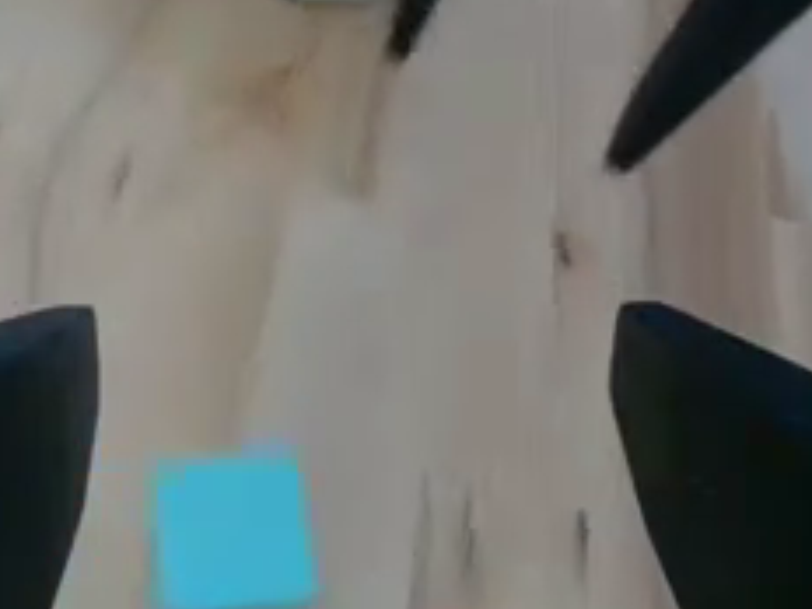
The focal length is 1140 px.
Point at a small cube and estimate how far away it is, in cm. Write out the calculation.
Pixel: (236, 575)
Endpoints: (155, 560), (311, 540)
Size in the image = sqrt((311 - 155)**2 + (560 - 540)**2) = 157 px
Real size ~ 3.0 cm
Depth = focal length * real size / size in the image = 1140 * 3.0 / 157 = 21.8 cm
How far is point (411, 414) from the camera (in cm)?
27.0
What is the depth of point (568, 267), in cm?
29.9
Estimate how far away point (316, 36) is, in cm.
33.6
